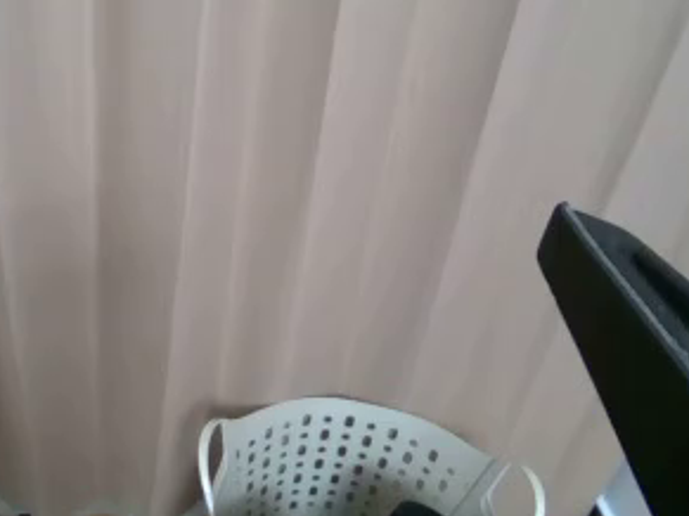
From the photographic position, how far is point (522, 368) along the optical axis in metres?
1.17

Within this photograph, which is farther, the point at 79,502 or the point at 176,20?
the point at 79,502

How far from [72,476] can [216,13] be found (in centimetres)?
81.8

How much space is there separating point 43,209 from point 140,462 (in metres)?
0.50

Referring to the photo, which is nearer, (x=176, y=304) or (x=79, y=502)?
(x=176, y=304)

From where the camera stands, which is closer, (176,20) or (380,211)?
(176,20)

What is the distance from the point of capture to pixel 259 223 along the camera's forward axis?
3.151 ft

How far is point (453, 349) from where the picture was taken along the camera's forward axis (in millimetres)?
1136

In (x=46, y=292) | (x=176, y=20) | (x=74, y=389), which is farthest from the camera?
(x=74, y=389)

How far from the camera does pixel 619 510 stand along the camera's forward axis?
1.36 meters

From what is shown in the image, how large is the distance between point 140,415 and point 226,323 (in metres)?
0.22

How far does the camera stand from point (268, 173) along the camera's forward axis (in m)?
0.91

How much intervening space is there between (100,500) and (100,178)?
0.66 metres

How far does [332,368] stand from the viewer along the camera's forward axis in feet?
3.77

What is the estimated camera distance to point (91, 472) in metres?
1.24

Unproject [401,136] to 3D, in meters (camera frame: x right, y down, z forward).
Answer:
(0.060, -0.138, 0.897)

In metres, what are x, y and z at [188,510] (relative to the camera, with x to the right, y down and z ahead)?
(-0.271, 0.438, 1.303)

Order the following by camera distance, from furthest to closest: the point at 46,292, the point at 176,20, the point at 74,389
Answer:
the point at 74,389 → the point at 46,292 → the point at 176,20

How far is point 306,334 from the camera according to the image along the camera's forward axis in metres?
1.09

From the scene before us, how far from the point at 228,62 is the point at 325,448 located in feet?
2.25

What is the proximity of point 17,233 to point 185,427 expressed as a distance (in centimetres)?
43.1

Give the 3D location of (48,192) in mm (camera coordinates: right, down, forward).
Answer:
(-354, -79, 878)

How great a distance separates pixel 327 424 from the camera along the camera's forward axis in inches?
48.05
